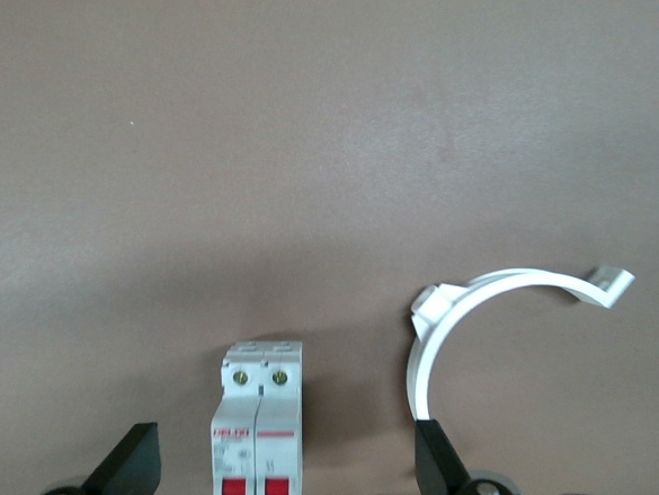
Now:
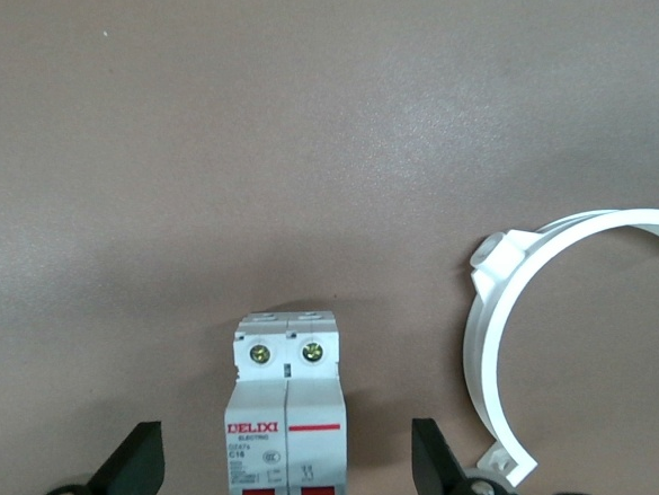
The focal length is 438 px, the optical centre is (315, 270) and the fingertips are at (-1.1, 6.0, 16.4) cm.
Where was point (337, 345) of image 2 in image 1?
[299, 372]
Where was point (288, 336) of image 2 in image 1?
[262, 365]
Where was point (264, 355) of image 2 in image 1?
[243, 379]
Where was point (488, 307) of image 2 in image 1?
[422, 344]
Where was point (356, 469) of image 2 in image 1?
[312, 460]
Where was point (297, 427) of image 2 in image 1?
[263, 434]
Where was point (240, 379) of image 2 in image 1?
[225, 395]
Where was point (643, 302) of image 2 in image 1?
[554, 342]
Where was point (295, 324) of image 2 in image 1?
[269, 354]
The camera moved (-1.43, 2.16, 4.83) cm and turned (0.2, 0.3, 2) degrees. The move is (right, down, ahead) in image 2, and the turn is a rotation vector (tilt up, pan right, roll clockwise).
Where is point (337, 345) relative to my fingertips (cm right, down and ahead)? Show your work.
In image 1: (299, 372)
Lens distortion: small
With the camera's turn undone = (299, 372) rotated by (-0.2, -0.3, -2) degrees = (300, 374)
Parallax in x = 300 - 337 = -37 px
Pixels from centre = 300 - 315 = -15 px
Depth = (focal length · move right - pixels from centre · move ahead) / parallax = (438 · (-1.43) - (-15) · 4.83) / (-37) = (-626.34 - (-72.45)) / (-37) = -553.89 / (-37) = 15.0 cm
Right of the camera = (x - centre x) · depth / focal length = (337 - 315) · 15.0 / 438 = 0.8 cm
Down from the camera = (y - centre y) · depth / focal length = (345 - 270) · 15.0 / 438 = 2.6 cm
From the fingertips = (right, down, depth) - fingertips = (0.8, 2.6, 15.0) - (-1.1, 6.0, 16.4) = (1.9, -3.4, -1.4) cm
Would the fingertips close on that exact spot? no
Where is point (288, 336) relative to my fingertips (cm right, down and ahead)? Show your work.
In image 1: (262, 365)
Lens distortion: small
With the camera's turn undone = (262, 365) rotated by (-0.2, -0.3, -2) degrees = (263, 368)
Parallax in y = 368 - 336 = 32 px
Pixels from centre = 368 - 270 = 98 px
Depth = (focal length · move down - pixels from centre · move ahead) / parallax = (438 · 2.16 - 98 · 4.83) / 32 = (946.08 - 473.34) / 32 = 472.74 / 32 = 14.8 cm
Right of the camera = (x - centre x) · depth / focal length = (288 - 315) · 14.8 / 438 = -0.9 cm
Down from the camera = (y - centre y) · depth / focal length = (336 - 270) · 14.8 / 438 = 2.2 cm
From the fingertips = (right, down, depth) - fingertips = (-0.9, 2.2, 14.8) - (-1.1, 6.0, 16.4) = (0.2, -3.8, -1.6) cm
Would the fingertips close on that exact spot? no
